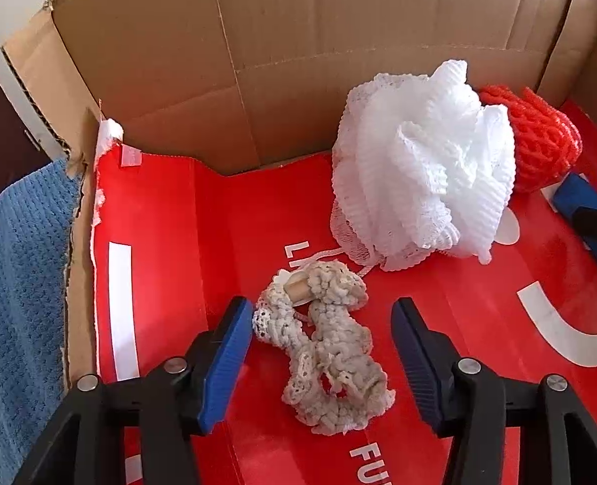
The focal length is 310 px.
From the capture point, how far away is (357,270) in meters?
0.149

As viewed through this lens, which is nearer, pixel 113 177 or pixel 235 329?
pixel 235 329

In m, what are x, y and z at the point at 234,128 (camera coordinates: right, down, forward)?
(-0.034, -0.058, 0.153)

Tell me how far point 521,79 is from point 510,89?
0.039 feet

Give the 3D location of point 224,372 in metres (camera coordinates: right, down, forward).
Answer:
(-0.023, 0.039, 0.088)

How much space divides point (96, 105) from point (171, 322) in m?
0.103

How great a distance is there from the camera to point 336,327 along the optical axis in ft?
0.383

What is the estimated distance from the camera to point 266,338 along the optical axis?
0.400ft

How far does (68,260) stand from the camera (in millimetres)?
87

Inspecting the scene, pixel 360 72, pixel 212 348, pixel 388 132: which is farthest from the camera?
pixel 360 72

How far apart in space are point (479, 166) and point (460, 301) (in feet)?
0.220

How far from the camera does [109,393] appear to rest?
70 mm

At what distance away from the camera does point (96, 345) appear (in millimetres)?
86

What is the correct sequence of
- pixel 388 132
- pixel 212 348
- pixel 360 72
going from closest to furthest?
pixel 212 348
pixel 388 132
pixel 360 72

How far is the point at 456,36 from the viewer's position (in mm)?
125

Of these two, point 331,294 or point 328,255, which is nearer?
point 331,294

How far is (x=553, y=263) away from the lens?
142 millimetres

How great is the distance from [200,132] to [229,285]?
7.8 cm

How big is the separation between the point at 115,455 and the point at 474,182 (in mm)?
152

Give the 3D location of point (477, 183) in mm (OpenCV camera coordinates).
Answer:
(72, -23, 110)

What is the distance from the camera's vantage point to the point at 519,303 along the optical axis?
133 millimetres

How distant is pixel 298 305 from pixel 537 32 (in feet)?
0.715

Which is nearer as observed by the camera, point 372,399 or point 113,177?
point 372,399
